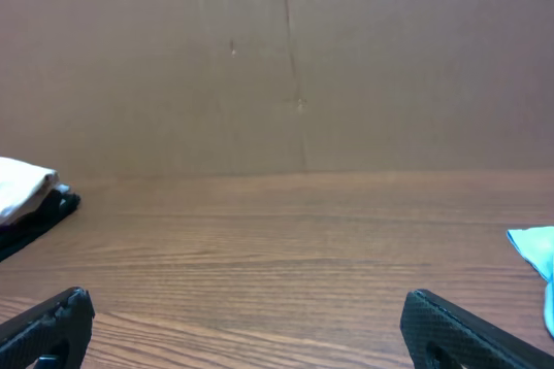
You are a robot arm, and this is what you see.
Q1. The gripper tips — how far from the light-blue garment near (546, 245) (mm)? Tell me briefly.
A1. Something like 411 mm.

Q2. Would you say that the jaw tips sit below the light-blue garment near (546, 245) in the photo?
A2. Yes.

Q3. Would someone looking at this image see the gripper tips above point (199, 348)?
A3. Yes.

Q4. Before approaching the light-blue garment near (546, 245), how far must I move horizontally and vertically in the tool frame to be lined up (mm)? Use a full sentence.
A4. The gripper should go 317 mm to the right and 135 mm down.

